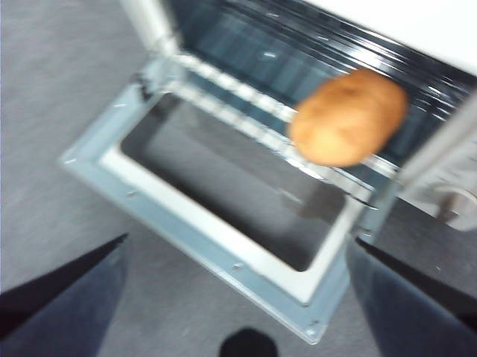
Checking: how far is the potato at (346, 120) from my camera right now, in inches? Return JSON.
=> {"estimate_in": 9.9}
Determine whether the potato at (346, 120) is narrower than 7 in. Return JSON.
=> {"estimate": true}
